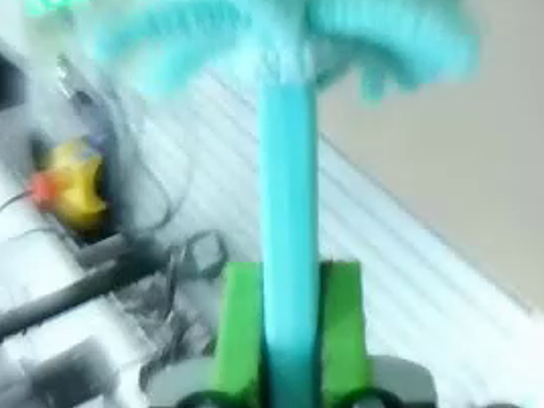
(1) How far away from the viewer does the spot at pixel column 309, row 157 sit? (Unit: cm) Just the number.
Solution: 12.1
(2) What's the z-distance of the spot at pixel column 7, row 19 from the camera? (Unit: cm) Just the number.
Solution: 79.3
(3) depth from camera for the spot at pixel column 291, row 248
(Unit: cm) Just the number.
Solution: 12.3
